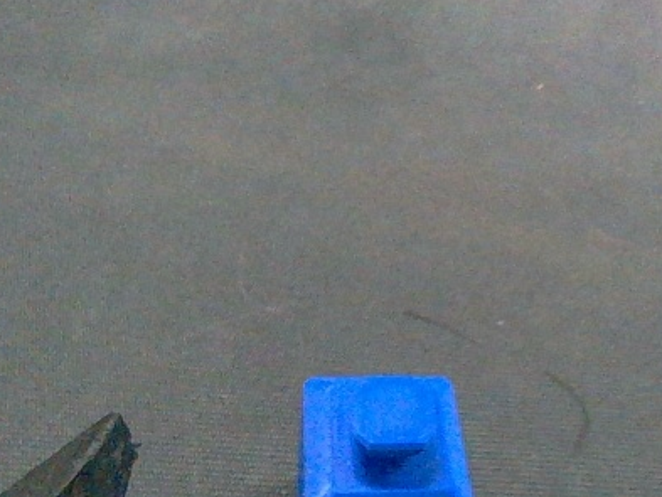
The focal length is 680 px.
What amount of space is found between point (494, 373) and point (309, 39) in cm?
31.0

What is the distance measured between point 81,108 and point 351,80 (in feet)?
0.56

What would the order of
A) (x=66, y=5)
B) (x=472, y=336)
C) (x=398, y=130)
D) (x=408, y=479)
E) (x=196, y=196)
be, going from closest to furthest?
(x=408, y=479), (x=472, y=336), (x=196, y=196), (x=398, y=130), (x=66, y=5)

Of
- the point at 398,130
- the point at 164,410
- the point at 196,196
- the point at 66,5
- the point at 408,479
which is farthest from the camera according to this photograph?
the point at 66,5

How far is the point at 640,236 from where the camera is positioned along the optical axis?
369mm

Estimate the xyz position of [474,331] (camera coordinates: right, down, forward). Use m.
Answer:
(0.066, 0.038, 0.308)

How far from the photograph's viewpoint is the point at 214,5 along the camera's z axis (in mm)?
536

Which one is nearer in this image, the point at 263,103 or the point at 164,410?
the point at 164,410

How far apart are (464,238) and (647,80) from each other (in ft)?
0.85

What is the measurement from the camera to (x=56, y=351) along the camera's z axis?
11.21 inches

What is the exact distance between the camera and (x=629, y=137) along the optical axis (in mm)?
446

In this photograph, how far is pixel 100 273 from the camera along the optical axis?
318mm

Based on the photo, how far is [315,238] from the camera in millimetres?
347

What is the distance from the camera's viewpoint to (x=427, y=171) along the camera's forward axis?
1.305 feet

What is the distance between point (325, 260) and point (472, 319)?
7.7cm

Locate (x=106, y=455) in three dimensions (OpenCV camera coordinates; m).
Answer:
(-0.031, 0.028, 0.093)

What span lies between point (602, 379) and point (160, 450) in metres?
0.19

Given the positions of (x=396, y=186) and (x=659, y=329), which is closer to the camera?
(x=659, y=329)

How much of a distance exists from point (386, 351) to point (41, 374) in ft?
0.46

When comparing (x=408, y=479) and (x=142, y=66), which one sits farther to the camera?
(x=142, y=66)

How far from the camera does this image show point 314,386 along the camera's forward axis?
0.19m

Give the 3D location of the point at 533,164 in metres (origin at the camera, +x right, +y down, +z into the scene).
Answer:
(0.123, -0.051, 0.412)

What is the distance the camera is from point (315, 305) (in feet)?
1.03
